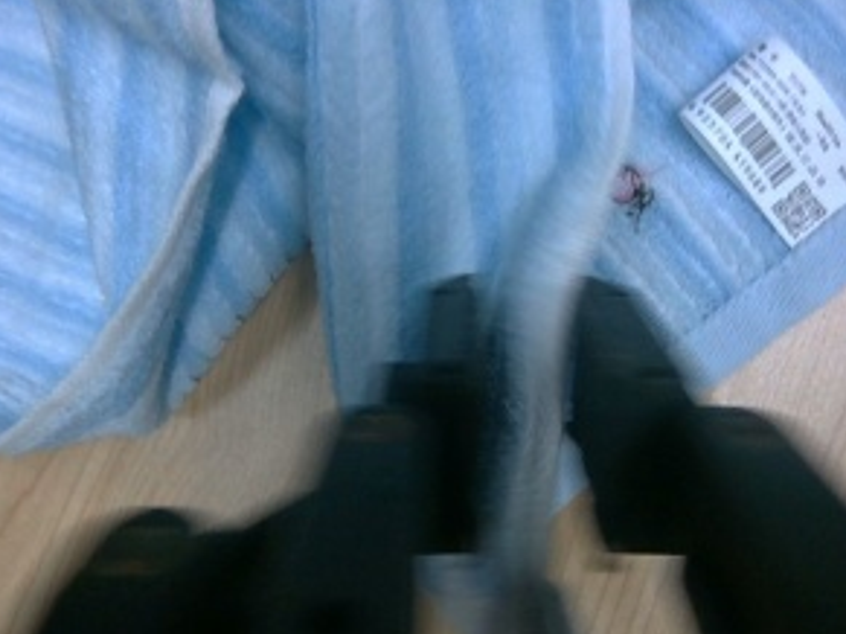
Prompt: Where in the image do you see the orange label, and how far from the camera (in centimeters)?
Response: Not visible

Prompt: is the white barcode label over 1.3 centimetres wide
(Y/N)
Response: Y

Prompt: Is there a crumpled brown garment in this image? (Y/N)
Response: N

